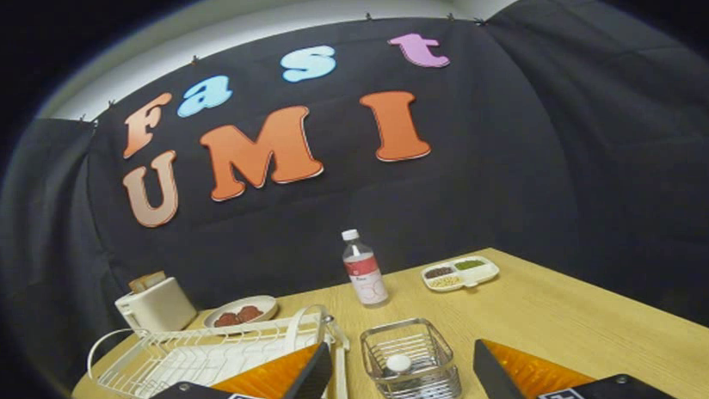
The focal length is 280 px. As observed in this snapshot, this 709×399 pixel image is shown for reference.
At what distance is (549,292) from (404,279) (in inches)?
13.77

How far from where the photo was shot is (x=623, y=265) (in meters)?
0.532

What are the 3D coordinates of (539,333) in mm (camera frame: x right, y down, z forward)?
(233, 186, 261)

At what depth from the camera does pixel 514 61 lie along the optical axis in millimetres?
746

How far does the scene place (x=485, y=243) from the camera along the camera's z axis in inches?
28.25

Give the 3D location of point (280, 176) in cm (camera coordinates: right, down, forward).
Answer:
(-19.9, -7.6, 74.8)

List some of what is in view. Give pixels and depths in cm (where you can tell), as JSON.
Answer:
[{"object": "light wood-grain bench", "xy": [607, 334], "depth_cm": 19.5}, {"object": "curved white plate", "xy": [261, 306]}]

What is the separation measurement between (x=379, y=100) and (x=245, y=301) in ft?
2.350

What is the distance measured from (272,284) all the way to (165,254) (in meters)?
0.401

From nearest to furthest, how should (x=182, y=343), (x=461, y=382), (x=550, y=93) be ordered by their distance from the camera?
(x=461, y=382) → (x=182, y=343) → (x=550, y=93)

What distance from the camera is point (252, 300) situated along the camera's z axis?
655 mm

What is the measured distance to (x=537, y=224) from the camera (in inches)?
27.98

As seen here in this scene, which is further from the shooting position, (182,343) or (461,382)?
(182,343)

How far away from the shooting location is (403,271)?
0.715m

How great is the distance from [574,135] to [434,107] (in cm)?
46.5

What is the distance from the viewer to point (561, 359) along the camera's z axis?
7.47 inches

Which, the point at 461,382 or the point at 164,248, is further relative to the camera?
the point at 164,248

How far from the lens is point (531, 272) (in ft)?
1.587
